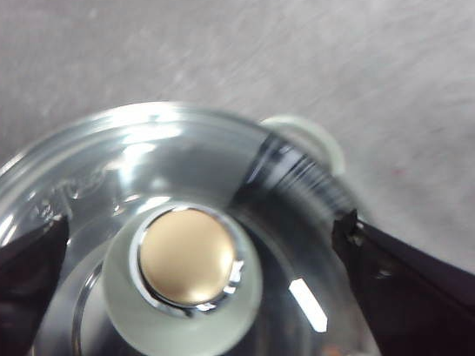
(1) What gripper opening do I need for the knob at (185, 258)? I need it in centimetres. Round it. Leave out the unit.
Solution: 4
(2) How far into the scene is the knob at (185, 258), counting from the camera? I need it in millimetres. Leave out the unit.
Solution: 160
